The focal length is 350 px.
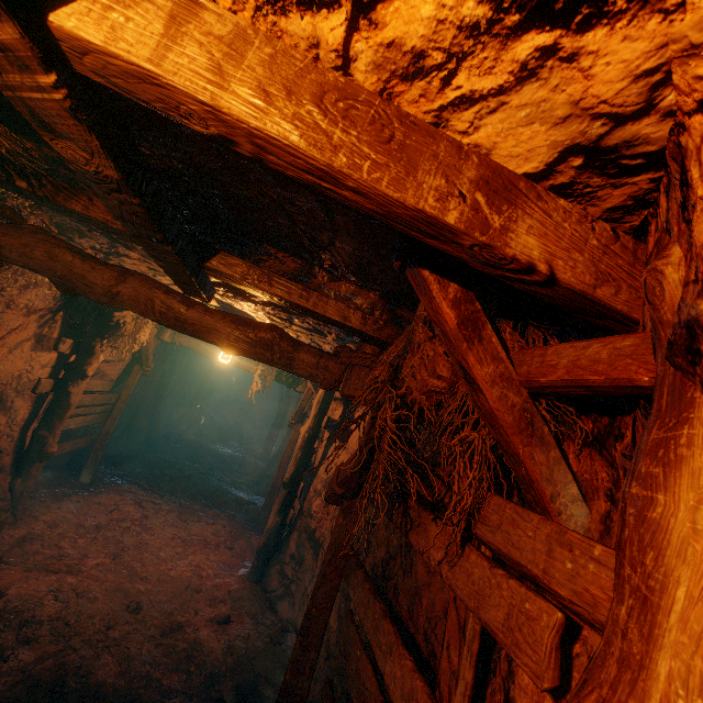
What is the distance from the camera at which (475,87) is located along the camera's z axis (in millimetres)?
1017

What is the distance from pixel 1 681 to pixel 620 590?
197 inches

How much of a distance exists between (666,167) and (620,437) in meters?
1.03

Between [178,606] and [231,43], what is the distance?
6666mm

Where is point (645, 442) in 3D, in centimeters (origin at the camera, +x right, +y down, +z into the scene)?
(79, 24, 95)

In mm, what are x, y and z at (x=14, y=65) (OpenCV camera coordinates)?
(-919, -781, 960)

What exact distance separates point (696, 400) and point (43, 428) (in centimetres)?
771

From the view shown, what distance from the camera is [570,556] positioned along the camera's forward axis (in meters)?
1.26

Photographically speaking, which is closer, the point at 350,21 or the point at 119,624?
the point at 350,21

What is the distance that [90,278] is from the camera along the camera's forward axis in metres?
3.03

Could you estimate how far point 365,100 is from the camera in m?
1.02

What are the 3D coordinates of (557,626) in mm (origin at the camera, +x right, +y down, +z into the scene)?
(718, 959, 1225)

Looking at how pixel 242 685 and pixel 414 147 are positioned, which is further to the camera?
pixel 242 685

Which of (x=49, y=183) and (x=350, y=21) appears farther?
(x=49, y=183)

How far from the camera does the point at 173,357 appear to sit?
13211mm

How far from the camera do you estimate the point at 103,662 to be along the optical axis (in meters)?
3.69

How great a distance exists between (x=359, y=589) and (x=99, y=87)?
319 cm

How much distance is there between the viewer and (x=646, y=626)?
2.55 feet

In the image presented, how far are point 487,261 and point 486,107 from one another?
0.46m

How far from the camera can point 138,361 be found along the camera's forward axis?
28.3 ft

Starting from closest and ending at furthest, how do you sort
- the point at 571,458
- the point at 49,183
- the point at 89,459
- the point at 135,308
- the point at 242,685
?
1. the point at 571,458
2. the point at 49,183
3. the point at 135,308
4. the point at 242,685
5. the point at 89,459

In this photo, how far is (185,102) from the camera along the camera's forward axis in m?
0.96

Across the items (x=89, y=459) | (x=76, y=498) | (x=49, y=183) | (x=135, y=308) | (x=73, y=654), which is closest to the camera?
(x=49, y=183)
